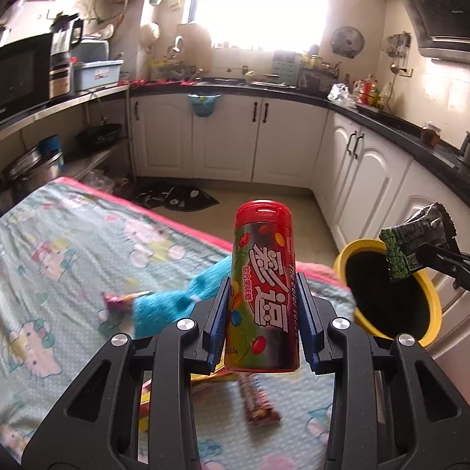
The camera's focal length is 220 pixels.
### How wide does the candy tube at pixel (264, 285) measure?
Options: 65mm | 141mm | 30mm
30mm

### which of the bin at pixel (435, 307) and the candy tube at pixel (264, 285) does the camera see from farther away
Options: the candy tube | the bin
the bin

